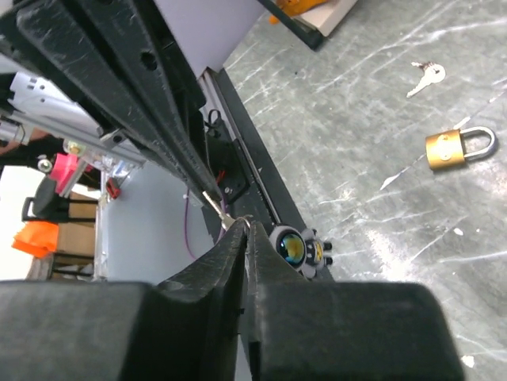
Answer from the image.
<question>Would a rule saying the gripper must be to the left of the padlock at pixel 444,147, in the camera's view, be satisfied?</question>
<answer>yes</answer>
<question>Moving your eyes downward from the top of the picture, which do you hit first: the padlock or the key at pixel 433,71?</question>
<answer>the key</answer>
